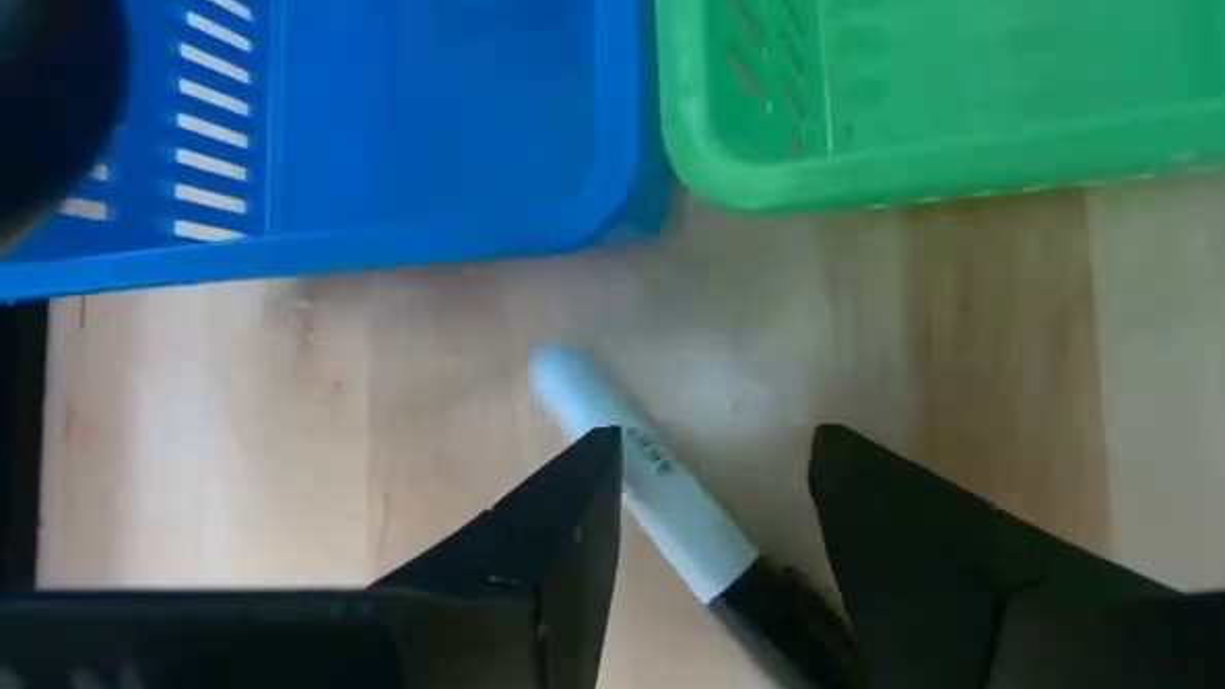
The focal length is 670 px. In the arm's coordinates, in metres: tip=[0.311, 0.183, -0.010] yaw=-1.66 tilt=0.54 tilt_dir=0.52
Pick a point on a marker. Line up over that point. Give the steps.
Marker: pixel (757, 595)
Where the gripper would land: (730, 458)
Offset right in the image ≈ 0.005 m
Offset up in the image ≈ -0.022 m
Image right, in the arm's axes = (cos(yaw), sin(yaw)) = (cos(-1.66), sin(-1.66)) = (-0.089, -0.996)
Image up, in the arm's axes = (-sin(yaw), cos(yaw)) = (0.996, -0.089)
Move = offset right * image right + offset up * image up = 0.005 * (-0.089, -0.996) + (-0.022) * (0.996, -0.089) = (-0.022, -0.003) m
Target = tip + move = (0.311, 0.183) + (-0.022, -0.003) = (0.289, 0.180) m
Distance to move = sqrt((-0.022)^2 + (-0.003)^2) = 0.022 m
Lined up before moving (within 0.02 m)? 0.022 >= 0.02, so no
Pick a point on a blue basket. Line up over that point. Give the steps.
Blue basket: pixel (386, 116)
Where the gripper would land: (730, 458)
Offset right in the image ≈ -0.068 m
Offset up in the image ≈ 0.067 m
Image right, in the arm's axes = (cos(yaw), sin(yaw)) = (cos(-1.66), sin(-1.66)) = (-0.089, -0.996)
Image up, in the arm's axes = (-sin(yaw), cos(yaw)) = (0.996, -0.089)
Move = offset right * image right + offset up * image up = -0.068 * (-0.089, -0.996) + 0.067 * (0.996, -0.089) = (0.073, 0.062) m
Target = tip + move = (0.311, 0.183) + (0.073, 0.062) = (0.384, 0.245) m
Distance to move = sqrt(0.073^2 + 0.062^2) = 0.096 m
Lined up before moving (within 0.02 m)? 0.096 >= 0.02, so no
